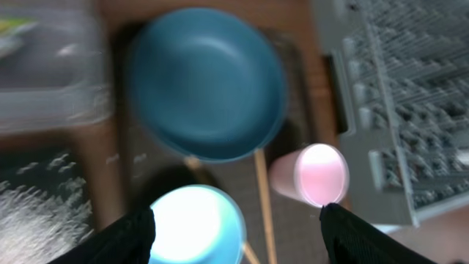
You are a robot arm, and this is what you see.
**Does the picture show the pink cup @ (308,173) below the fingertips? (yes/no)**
no

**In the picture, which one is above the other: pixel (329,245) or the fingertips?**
the fingertips

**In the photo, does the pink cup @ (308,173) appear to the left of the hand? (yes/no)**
no

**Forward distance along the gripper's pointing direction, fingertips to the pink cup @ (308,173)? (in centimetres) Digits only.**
18.4

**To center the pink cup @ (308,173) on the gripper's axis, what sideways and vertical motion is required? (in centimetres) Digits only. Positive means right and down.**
(9.5, 11.2)

